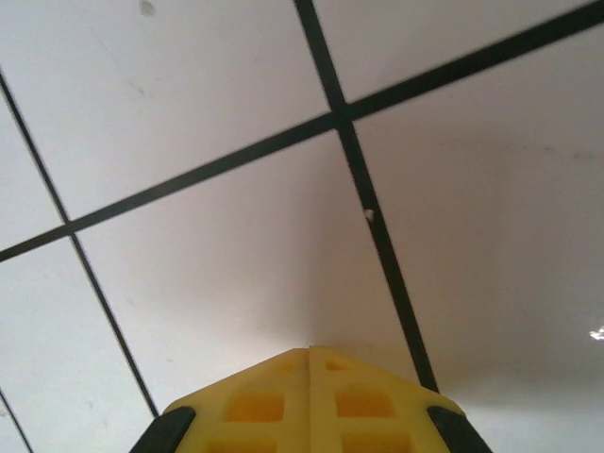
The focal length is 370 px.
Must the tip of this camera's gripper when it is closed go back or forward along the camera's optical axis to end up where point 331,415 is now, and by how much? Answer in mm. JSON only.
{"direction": "back", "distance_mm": 32}

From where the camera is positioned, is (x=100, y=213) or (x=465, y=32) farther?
(x=100, y=213)

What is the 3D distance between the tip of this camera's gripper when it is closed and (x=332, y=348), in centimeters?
0.8

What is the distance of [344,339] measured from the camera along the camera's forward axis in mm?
95

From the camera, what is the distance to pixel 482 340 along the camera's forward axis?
0.081 meters

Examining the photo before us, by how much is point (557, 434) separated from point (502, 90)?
0.074m

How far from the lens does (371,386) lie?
0.231 ft

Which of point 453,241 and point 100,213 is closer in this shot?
point 453,241

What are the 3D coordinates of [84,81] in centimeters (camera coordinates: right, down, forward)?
(-6.1, -4.2, 10.3)

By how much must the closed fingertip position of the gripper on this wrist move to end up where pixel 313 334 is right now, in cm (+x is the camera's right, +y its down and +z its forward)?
(0.1, -0.7, 0.5)

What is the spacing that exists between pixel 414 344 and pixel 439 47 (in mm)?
64

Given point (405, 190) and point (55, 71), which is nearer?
point (405, 190)

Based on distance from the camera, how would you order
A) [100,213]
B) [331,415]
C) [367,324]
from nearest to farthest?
[331,415] → [367,324] → [100,213]

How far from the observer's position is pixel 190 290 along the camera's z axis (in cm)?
11.0

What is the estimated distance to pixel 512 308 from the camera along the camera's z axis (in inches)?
3.03

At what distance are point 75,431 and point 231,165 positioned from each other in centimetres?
14.8

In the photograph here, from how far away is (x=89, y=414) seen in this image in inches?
5.99

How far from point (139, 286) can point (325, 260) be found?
65 millimetres

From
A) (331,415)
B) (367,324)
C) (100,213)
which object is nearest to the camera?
(331,415)

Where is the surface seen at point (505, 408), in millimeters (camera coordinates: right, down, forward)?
(46, 40, 84)

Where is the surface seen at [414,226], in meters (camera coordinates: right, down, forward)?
(0.024, -0.001, 0.080)

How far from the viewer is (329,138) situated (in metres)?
0.082

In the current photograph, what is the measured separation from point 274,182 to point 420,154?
0.112 ft

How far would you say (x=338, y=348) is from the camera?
96 mm

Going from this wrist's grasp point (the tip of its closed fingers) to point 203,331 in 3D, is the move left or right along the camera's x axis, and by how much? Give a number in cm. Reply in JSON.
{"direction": "left", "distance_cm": 3.2}

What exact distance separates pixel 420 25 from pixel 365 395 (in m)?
0.070

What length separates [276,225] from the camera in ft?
0.305
